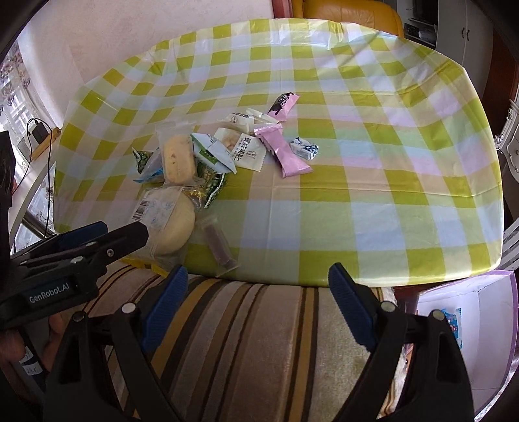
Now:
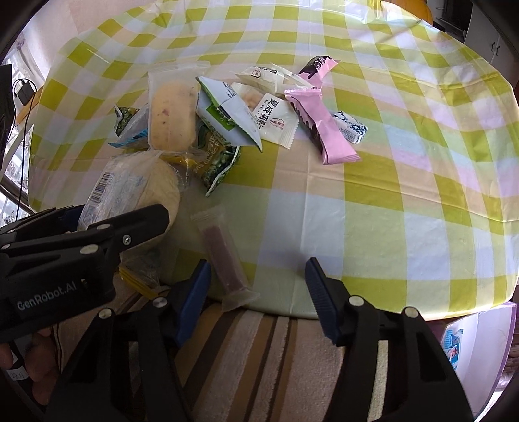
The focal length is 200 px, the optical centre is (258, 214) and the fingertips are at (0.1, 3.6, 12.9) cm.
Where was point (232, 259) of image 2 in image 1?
[222, 245]
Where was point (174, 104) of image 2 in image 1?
[178, 149]
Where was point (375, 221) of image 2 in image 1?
[324, 212]
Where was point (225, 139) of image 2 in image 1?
[213, 170]
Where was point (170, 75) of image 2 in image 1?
[173, 131]
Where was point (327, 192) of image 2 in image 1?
[286, 197]
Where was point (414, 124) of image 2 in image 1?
[367, 133]
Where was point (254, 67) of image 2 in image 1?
[232, 114]
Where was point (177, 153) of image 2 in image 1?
[186, 182]
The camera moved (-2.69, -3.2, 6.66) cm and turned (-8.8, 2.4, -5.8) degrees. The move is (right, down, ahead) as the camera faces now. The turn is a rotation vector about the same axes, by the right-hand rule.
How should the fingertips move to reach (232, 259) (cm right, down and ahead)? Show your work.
Same point in image 1: (222, 245)
Lens distortion: small
Without the rotation = (222, 245) rotated by (8.8, -2.4, 5.8) degrees = (212, 210)
Parallax in y = 210 - 259 = -49 px
Pixels from centre = 210 - 214 = -4 px
Depth = (focal length * move down - pixels from centre * move ahead) / parallax = (200 * (-3.2) - (-4) * 6.66) / (-49) = (-640 - (-26.64)) / (-49) = -613.36 / (-49) = 12.5 cm
Right of the camera = (x - centre x) * depth / focal length = (232 - 258) * 12.5 / 200 = -1.6 cm
Down from the camera = (y - centre y) * depth / focal length = (259 - 214) * 12.5 / 200 = 2.8 cm
Offset = (right, down, depth) - fingertips = (-1.6, 2.8, 12.5) - (0.1, 3.6, 12.9) = (-1.7, -0.8, -0.4) cm
Would closing now pinch that exact spot? yes
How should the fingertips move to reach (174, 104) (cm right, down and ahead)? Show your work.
Same point in image 1: (178, 149)
Lens distortion: too large to triangulate
Depth by eye ≈ 11.8 cm
Right of the camera ≈ -6.0 cm
Down from the camera ≈ -7.8 cm
Offset = (right, down, depth) - fingertips = (-6.0, -7.8, 11.8) - (0.1, 3.6, 12.9) = (-6.1, -11.4, -1.1) cm
Would closing now pinch that exact spot? no
